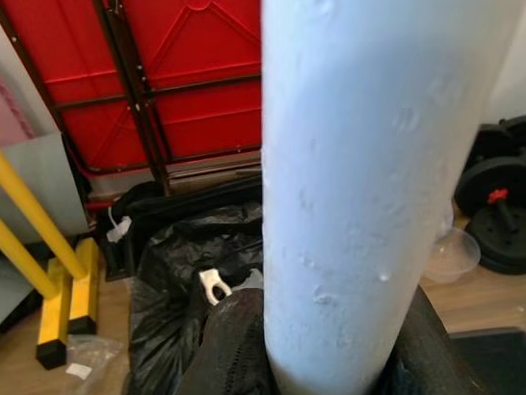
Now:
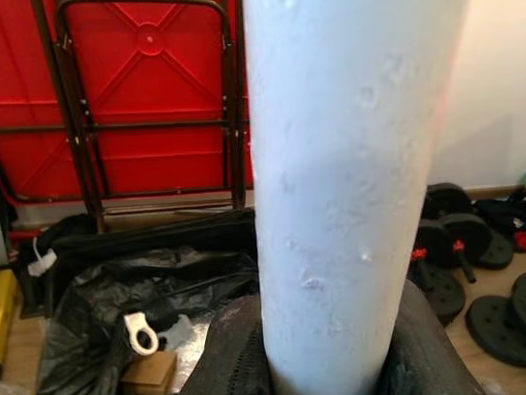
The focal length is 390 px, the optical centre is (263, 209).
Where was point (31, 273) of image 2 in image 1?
[110, 239]
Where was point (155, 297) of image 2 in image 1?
[226, 253]
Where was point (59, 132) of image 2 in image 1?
[120, 101]
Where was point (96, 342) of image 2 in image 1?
[176, 297]
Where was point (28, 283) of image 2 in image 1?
[109, 249]
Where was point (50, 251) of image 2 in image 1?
[124, 219]
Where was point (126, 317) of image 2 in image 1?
[201, 274]
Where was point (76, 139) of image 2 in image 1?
[136, 106]
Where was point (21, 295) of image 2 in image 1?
[104, 260]
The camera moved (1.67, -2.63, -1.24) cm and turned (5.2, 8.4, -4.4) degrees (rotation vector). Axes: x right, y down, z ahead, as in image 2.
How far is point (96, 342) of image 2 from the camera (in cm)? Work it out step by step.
Match in image 1: (176, 297)
Lens distortion: small
Without the rotation = (176, 297) rotated by (-5.2, -8.4, 4.4) degrees = (102, 330)
Parallax in y = 330 - 342 = -12 px
Pixels from centre = 330 - 209 = 121 px
Depth = (focal length * move down - pixels from centre * move ahead) / parallax = (390 * (-2.63) - 121 * (-1.24)) / (-12) = (-1025.7 - (-150.04)) / (-12) = -875.66 / (-12) = 73.0 cm
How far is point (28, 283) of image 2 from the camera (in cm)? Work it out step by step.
Match in image 1: (109, 249)
Lens distortion: small
Without the rotation = (109, 249) rotated by (-5.2, -8.4, 4.4) degrees = (31, 274)
Parallax in y = 274 - 283 = -9 px, too small to triangulate
Estimated depth: about 101.7 cm
